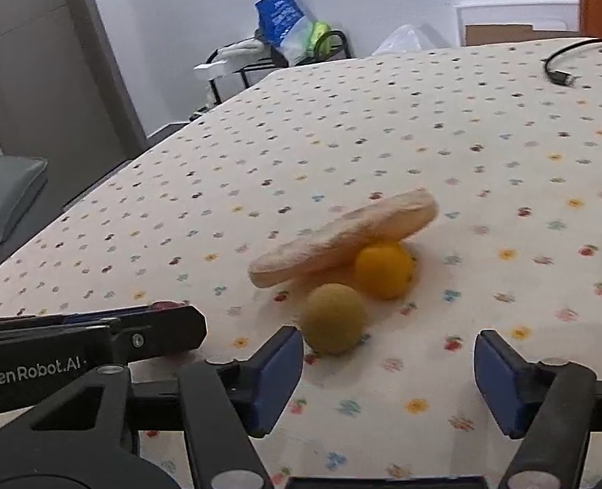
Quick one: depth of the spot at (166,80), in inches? ~103.4 inches.
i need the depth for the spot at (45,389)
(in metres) ~0.127 metres.
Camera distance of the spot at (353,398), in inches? ~6.9 inches.
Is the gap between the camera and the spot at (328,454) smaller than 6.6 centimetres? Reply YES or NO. NO.
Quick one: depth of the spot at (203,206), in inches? ~13.5 inches.
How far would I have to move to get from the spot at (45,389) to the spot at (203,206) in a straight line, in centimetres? ~22.6 centimetres.
